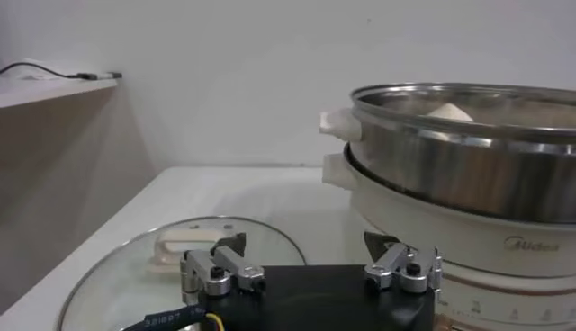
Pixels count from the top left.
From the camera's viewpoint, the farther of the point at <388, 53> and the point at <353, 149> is the point at <388, 53>.
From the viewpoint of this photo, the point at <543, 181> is 210 mm away.
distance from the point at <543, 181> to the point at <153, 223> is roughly 508 mm
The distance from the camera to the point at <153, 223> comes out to 495 mm.
